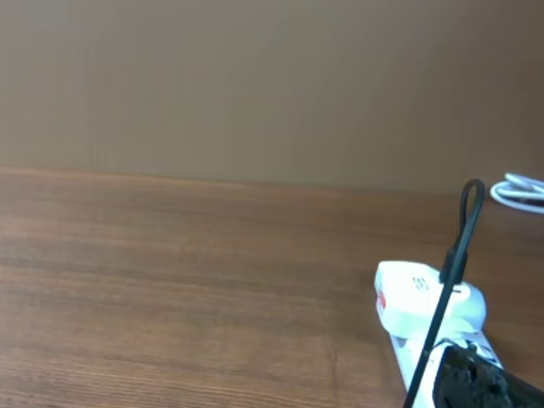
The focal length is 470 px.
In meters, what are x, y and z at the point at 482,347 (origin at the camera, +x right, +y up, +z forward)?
(0.145, -0.100, 0.351)

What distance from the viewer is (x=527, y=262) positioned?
0.519m

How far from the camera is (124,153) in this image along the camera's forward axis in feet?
2.026

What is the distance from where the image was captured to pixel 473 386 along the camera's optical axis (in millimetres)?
88

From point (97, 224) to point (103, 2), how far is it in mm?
264

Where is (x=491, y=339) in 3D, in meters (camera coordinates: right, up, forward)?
(0.174, -0.108, 0.404)

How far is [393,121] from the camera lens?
2.004ft

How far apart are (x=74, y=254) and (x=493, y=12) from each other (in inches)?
20.76

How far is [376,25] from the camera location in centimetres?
55.7

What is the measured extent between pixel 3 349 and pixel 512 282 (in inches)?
17.94

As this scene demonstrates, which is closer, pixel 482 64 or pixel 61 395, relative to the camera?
pixel 61 395

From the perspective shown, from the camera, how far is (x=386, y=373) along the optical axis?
35.7 centimetres

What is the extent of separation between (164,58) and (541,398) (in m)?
0.558

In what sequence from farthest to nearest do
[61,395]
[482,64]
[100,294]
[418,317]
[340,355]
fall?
[482,64] → [100,294] → [340,355] → [418,317] → [61,395]

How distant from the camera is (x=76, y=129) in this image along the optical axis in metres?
0.601

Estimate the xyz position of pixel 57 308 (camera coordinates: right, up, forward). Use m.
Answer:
(-0.180, -0.088, 0.376)

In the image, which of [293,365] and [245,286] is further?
[245,286]

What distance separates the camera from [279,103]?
594 millimetres

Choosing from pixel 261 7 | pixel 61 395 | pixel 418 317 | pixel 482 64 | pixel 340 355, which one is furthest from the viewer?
pixel 482 64

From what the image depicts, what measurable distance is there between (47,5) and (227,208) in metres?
0.328

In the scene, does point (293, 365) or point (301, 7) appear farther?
point (301, 7)

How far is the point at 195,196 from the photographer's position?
58.9 centimetres

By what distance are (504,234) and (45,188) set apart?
0.554 meters
